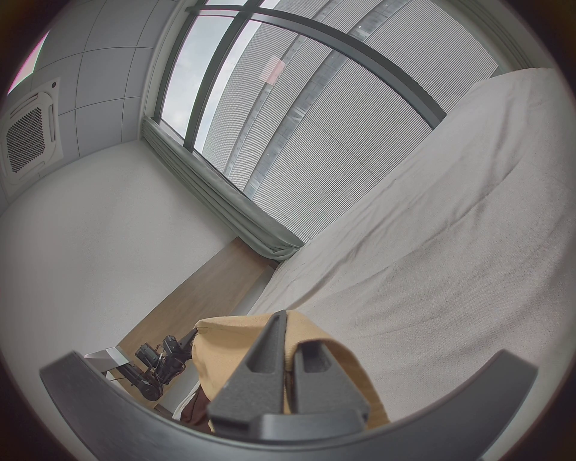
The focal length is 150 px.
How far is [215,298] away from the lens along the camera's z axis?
38.86 inches

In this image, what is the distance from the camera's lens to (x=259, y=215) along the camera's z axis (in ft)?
4.221

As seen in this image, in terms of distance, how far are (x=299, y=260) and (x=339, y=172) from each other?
2.143 feet

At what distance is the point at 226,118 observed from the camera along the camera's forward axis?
111.0cm

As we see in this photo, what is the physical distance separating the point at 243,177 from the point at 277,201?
38.9 centimetres

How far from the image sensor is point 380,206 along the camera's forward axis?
54.1cm

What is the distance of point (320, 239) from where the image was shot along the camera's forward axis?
0.965 metres

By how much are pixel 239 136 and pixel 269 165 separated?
1.225 ft

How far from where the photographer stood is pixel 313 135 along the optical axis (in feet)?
3.130

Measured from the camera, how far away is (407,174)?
51.1 centimetres

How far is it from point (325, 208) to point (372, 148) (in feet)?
1.751

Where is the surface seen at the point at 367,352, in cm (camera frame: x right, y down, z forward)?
(12.2, 18.5, 18.1)

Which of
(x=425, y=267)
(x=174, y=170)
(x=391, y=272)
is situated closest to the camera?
(x=425, y=267)

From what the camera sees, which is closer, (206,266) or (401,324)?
(401,324)

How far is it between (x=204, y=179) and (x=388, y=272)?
1493 mm

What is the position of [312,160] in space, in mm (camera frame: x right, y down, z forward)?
(176, -498, 1037)

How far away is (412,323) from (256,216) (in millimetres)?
1230

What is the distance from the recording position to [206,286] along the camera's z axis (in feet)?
3.310

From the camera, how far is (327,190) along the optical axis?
1.086 metres

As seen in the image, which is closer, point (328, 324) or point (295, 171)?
point (328, 324)

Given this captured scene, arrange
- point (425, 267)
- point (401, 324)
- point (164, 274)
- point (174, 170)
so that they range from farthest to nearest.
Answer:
point (174, 170) > point (164, 274) > point (425, 267) > point (401, 324)

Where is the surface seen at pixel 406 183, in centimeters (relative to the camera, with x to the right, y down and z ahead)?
(43.8, -17.5, 47.1)

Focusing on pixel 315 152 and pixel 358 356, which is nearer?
pixel 358 356
